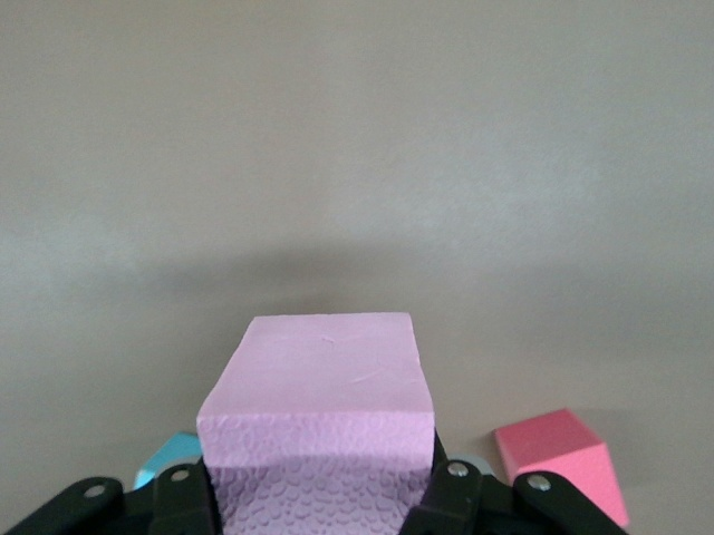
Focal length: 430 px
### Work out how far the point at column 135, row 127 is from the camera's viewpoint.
Maybe 34.4 cm.

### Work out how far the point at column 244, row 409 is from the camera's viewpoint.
Maybe 11.1 cm.

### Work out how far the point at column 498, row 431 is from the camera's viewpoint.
Maybe 34.2 cm.

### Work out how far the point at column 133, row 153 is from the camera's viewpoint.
Maybe 34.5 cm.

